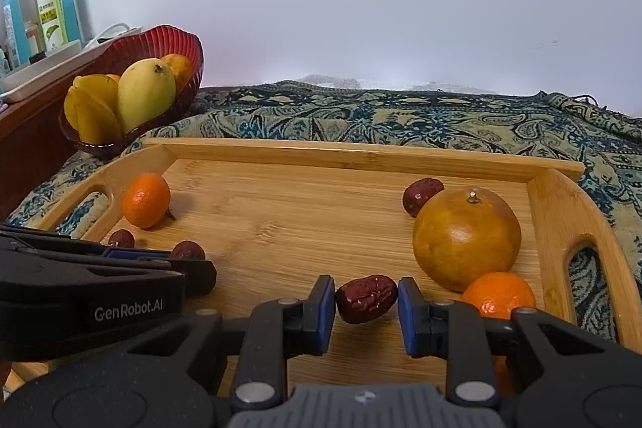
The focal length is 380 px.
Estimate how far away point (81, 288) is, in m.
0.07
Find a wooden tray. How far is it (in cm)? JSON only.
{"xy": [279, 214], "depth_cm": 24.6}
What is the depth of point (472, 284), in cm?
15.3
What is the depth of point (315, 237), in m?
0.23
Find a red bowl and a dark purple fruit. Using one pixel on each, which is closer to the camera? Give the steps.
Red bowl: pixel (162, 40), depth ≈ 46.0 cm
Dark purple fruit: pixel (414, 191), depth ≈ 22.9 cm
Comparison: 22.9 < 46.0
Closer: dark purple fruit
